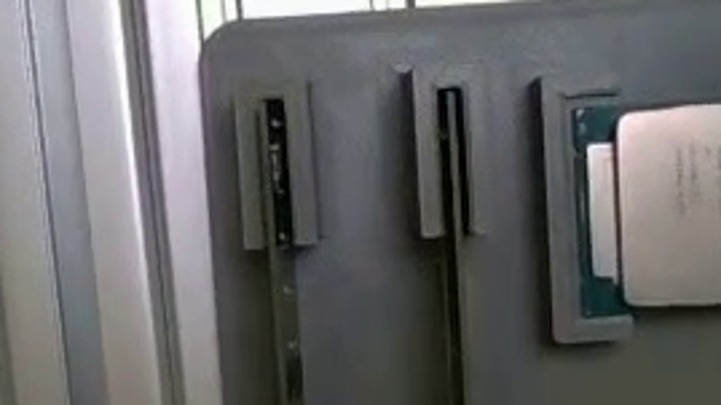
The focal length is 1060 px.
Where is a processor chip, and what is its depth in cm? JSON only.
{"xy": [703, 170], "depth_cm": 22.2}
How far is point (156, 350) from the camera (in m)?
0.247
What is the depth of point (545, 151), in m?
0.225
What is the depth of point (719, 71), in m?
0.234
